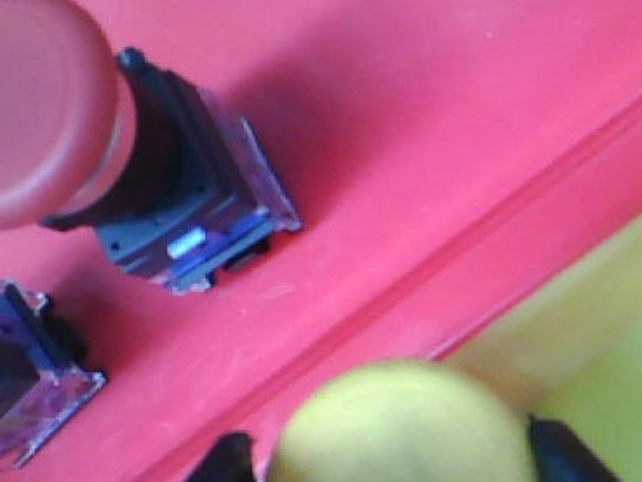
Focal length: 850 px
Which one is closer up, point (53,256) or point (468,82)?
point (468,82)
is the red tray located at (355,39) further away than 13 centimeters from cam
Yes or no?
yes
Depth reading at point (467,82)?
around 19.0 centimeters
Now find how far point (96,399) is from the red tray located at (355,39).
around 10.5 centimeters
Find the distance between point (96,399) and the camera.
around 20.9 centimeters
